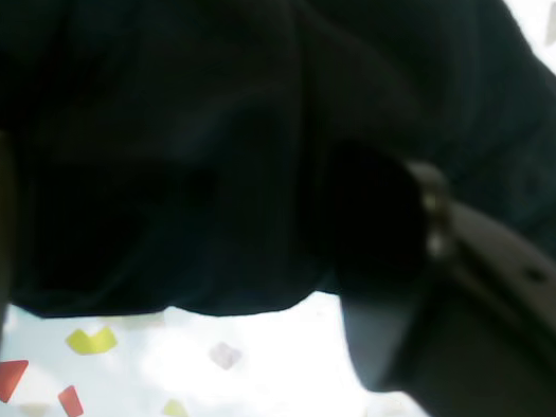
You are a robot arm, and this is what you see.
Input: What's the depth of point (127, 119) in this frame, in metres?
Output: 0.105
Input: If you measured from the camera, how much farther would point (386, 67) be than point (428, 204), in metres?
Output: 0.034
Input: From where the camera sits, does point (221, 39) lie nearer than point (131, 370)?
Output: Yes.
